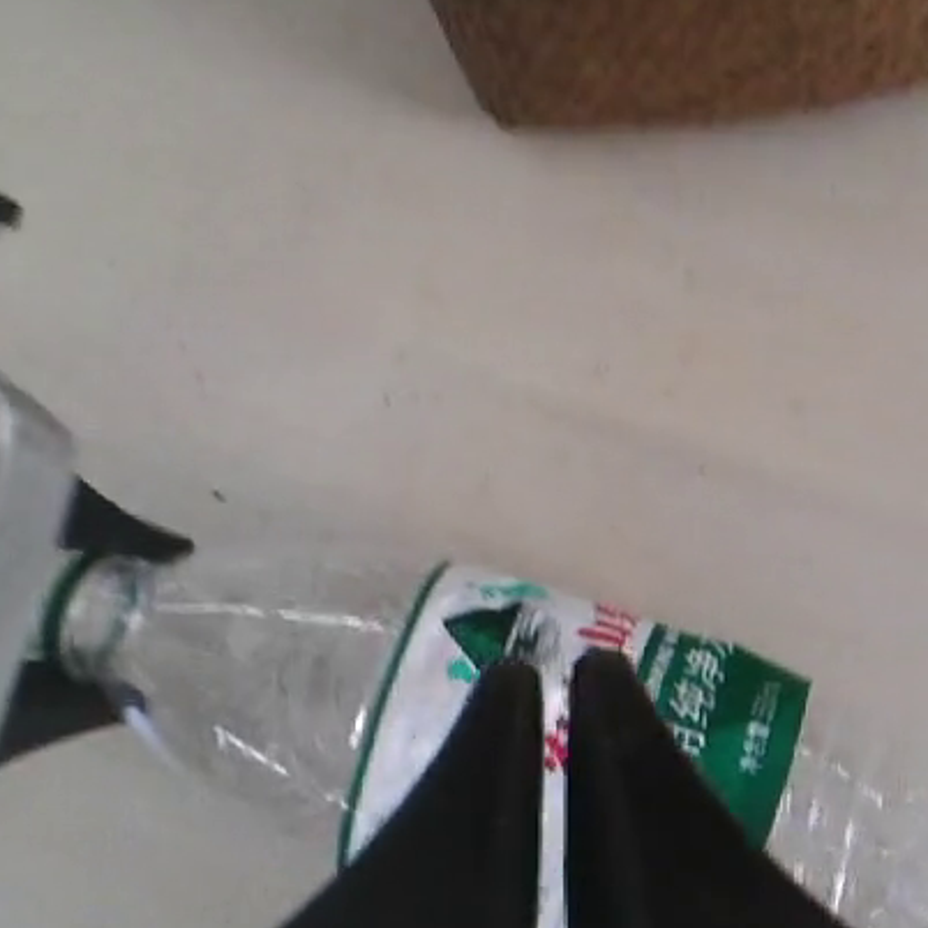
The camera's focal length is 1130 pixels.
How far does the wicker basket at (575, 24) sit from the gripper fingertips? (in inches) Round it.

It's 8 in.

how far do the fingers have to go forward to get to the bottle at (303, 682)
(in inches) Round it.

That'd be 5 in.

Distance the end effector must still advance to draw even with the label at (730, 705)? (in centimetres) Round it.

11 cm more.

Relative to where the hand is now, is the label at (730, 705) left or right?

Right, as far as I can tell.

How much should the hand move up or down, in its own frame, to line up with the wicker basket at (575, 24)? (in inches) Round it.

You'd move 3 in up.

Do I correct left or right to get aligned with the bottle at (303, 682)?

Left.

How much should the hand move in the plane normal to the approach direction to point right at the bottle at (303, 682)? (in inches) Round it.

Shift 2 in left and 3 in down.

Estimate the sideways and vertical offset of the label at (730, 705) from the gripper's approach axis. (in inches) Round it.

It's 2 in right and 3 in down in the gripper's frame.

